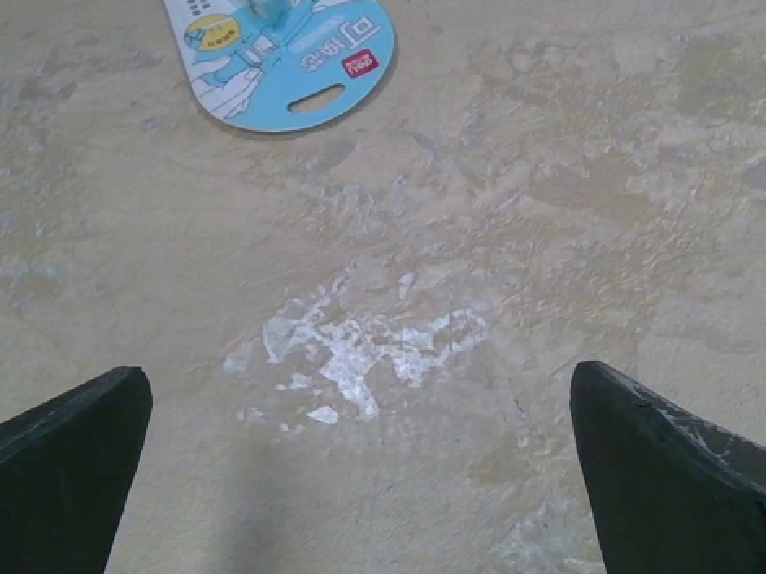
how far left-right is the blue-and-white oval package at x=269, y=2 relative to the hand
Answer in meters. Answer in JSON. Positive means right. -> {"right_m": -0.042}
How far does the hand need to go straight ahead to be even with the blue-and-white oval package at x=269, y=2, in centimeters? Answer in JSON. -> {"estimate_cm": 18.1}
